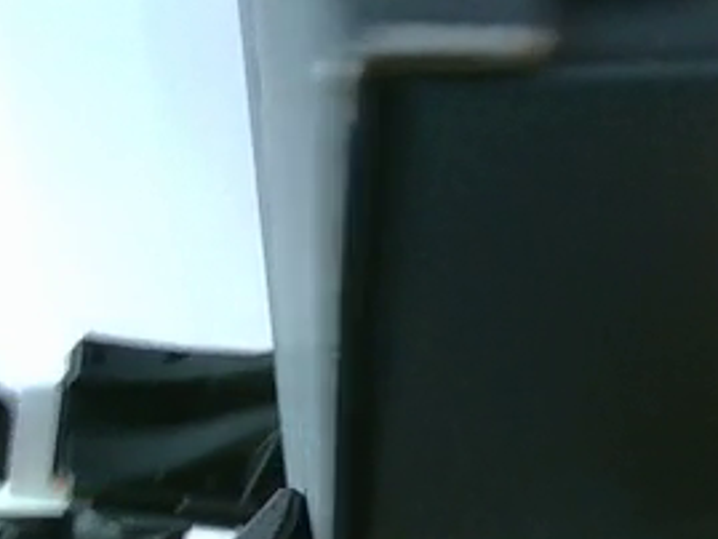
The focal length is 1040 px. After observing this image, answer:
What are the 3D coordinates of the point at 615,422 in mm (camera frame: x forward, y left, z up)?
(68, -17, -10)

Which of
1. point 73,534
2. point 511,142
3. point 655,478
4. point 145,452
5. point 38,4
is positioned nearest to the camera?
point 511,142

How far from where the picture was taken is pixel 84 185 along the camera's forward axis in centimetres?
94.3

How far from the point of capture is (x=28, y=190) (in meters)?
0.939

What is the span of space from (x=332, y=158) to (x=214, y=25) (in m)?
0.929

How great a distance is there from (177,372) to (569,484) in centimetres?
40.0

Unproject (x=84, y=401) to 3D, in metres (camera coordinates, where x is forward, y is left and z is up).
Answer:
(0.459, 0.115, -0.057)

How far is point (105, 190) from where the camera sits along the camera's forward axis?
0.945 meters

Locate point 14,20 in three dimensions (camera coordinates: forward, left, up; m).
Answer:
(0.932, 0.282, 0.205)

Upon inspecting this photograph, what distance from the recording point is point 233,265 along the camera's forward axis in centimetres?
95.6

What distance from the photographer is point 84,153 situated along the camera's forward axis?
0.942m

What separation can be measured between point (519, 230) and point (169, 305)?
91.9 centimetres

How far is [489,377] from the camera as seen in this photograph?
0.200 feet

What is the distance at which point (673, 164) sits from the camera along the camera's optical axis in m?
0.048

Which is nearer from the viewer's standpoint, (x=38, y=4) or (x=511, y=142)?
(x=511, y=142)

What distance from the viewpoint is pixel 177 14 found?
942 mm

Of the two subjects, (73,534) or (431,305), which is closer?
(431,305)

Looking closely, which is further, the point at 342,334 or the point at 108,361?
the point at 108,361

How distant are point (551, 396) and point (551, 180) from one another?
2.0 centimetres

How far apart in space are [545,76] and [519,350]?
2.0 cm

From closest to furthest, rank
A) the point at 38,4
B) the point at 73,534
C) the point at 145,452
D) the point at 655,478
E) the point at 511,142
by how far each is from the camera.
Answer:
the point at 511,142 < the point at 655,478 < the point at 145,452 < the point at 73,534 < the point at 38,4

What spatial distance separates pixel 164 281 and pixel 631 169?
922 millimetres

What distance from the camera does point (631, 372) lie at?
63 mm
